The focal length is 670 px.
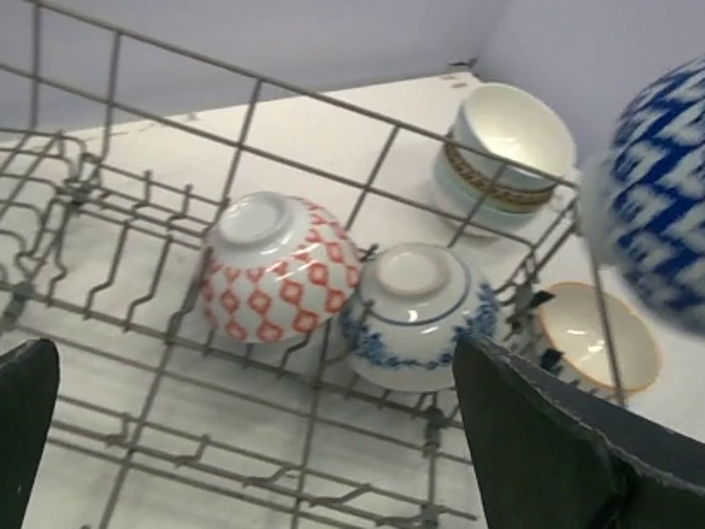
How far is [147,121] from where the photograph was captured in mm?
652

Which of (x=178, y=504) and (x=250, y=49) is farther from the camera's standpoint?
(x=250, y=49)

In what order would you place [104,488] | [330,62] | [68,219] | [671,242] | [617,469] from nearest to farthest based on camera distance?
1. [617,469]
2. [671,242]
3. [104,488]
4. [68,219]
5. [330,62]

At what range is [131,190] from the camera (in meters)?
0.579

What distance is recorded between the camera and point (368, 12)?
2.522 ft

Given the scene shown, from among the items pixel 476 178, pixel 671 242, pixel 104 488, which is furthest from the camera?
pixel 476 178

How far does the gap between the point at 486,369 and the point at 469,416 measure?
0.017 m

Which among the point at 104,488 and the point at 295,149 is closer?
the point at 104,488

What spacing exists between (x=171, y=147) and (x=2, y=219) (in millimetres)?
185

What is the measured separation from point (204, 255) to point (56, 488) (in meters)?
0.169

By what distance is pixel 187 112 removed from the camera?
71.0 cm

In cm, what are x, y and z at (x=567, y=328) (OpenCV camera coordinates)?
(19.6, 5.8, 63.6)

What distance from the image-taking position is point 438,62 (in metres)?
0.939

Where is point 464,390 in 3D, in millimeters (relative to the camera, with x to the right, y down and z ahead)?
(23, 26, 144)

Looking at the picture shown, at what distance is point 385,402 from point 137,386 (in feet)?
0.577

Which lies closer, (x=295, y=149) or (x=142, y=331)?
(x=142, y=331)

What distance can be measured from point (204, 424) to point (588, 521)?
0.399 meters

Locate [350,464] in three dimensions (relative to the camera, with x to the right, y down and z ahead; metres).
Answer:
(-0.002, 0.138, 0.474)

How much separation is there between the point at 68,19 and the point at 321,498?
1.429ft

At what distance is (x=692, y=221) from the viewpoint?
0.235 meters

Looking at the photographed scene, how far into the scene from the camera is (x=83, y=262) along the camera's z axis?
0.503m

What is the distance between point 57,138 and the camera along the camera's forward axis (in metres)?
0.512

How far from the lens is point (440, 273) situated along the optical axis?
443mm
